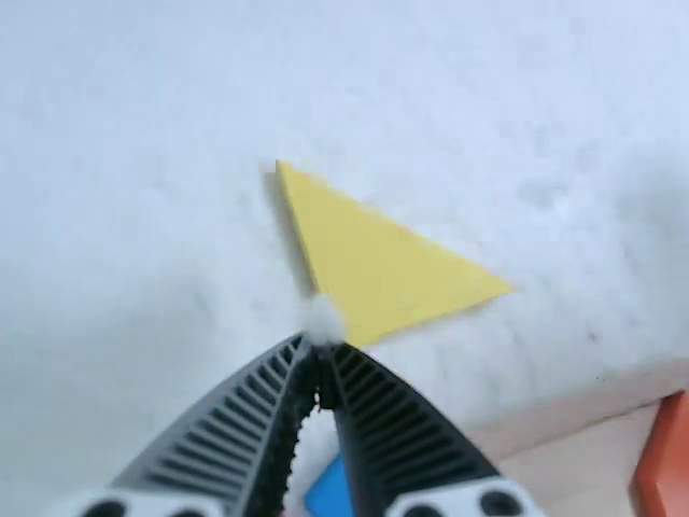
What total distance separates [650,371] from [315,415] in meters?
0.13

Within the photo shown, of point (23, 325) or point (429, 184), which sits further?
point (429, 184)

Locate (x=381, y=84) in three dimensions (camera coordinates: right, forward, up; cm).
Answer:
(1.5, 19.4, 7.0)

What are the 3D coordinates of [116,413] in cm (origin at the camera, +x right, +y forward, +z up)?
(-7.3, 15.6, -4.9)

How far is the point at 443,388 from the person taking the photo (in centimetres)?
17.4

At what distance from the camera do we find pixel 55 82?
174 millimetres

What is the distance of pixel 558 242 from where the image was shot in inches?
7.58

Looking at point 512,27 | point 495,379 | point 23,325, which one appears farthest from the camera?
point 512,27

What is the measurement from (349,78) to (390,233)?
0.07 meters

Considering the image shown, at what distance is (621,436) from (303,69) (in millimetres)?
184

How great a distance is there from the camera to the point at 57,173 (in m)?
0.17

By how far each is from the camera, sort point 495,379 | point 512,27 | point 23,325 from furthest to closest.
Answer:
point 512,27
point 495,379
point 23,325

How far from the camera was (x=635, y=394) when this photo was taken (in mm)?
185

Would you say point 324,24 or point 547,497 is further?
point 324,24

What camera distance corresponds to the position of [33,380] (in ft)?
0.51

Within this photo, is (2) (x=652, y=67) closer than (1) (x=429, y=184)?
No

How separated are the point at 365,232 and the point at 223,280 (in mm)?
52

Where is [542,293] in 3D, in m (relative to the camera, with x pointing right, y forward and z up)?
(0.076, 0.187, -0.013)

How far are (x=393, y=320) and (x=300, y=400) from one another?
0.210 feet

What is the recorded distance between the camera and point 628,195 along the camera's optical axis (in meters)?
0.20

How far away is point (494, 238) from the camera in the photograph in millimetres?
189

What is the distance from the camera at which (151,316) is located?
0.16 metres

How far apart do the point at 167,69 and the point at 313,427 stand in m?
0.14
